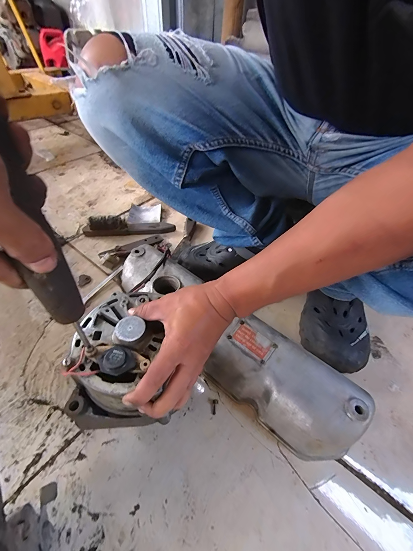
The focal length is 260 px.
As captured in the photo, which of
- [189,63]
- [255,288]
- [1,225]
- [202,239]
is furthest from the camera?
[202,239]

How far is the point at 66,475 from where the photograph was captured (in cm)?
33.2

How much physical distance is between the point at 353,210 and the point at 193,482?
372mm

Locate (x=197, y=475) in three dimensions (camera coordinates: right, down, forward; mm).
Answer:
(-11, 265, 339)

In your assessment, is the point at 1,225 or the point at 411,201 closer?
the point at 1,225

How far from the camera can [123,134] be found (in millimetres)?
297

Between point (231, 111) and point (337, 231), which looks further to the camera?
point (231, 111)

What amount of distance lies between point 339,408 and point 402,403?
168 mm

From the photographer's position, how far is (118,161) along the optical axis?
34.3 centimetres

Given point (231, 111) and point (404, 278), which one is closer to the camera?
point (404, 278)

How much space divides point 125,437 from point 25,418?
15.0 cm

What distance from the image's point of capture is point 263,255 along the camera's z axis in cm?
26.5

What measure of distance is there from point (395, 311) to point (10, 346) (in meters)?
0.603

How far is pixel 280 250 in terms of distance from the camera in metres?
0.251

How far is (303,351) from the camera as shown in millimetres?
381

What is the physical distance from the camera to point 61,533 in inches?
11.59

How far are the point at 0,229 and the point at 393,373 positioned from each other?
574 mm

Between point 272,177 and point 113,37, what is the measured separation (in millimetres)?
263

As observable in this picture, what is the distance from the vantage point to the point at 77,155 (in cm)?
99.0

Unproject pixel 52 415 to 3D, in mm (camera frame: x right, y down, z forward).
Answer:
(-227, 207, 379)

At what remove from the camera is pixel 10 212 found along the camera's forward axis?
140 millimetres

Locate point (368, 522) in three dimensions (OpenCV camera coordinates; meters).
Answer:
(0.199, 0.304, 0.316)

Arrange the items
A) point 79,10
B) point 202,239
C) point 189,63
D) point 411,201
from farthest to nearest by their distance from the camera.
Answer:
point 79,10, point 202,239, point 189,63, point 411,201
